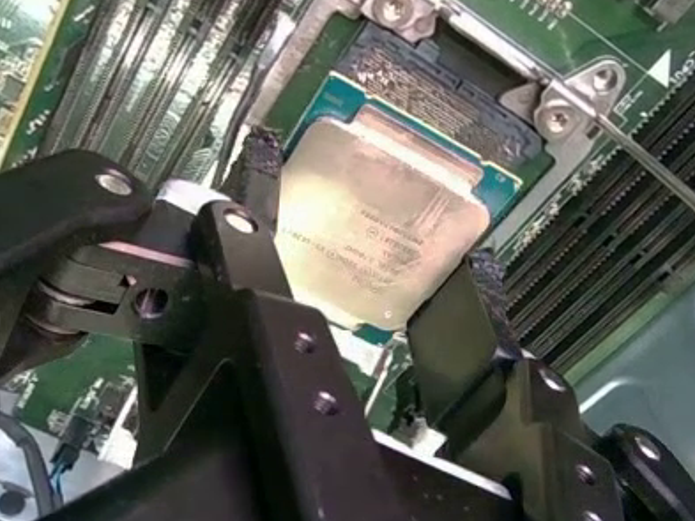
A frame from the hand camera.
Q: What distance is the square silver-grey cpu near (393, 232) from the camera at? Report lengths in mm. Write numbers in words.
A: one hundred forty-six millimetres
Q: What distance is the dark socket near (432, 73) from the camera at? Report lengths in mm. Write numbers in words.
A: one hundred sixty-two millimetres
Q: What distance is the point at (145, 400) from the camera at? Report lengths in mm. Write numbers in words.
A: one hundred two millimetres
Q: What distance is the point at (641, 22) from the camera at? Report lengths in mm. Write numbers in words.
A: one hundred fifty-nine millimetres
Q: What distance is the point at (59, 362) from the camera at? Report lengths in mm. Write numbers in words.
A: two hundred fourteen millimetres
